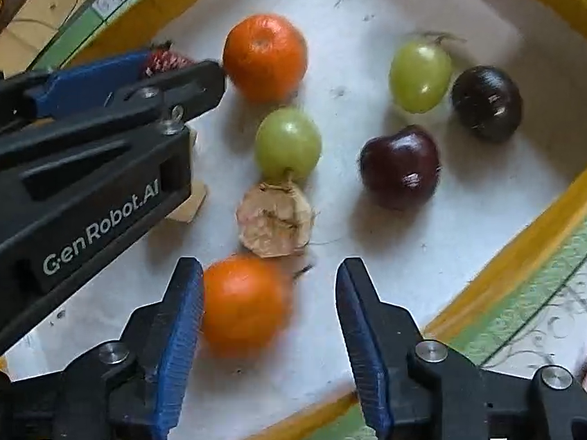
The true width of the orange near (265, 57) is 3.4 cm.
